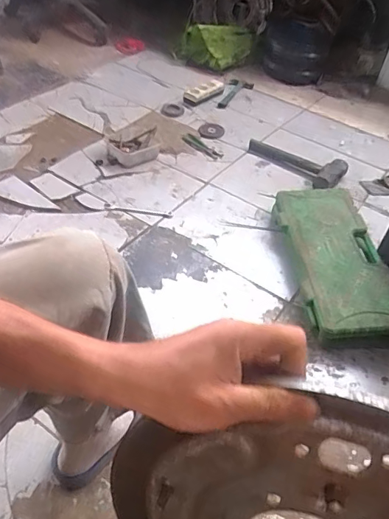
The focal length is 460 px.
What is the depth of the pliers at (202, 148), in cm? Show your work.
Opposite edges: (184, 134), (220, 159)
Actual size parallel to the image plane ≈ 14.7 cm
Size in the image = √((220 - 184)² + (159 - 134)²) = 44 px
Depth = focal length × actual size / size in the image = 460 × 14.7 / 44 = 153.7 cm
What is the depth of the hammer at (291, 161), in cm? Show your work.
Opposite edges: (248, 151), (346, 173)
Actual size parallel to the image plane ≈ 32.9 cm
Size in the image = √((346 - 248)² + (173 - 151)²) = 100 px
Depth = focal length × actual size / size in the image = 460 × 32.9 / 100 = 151.3 cm
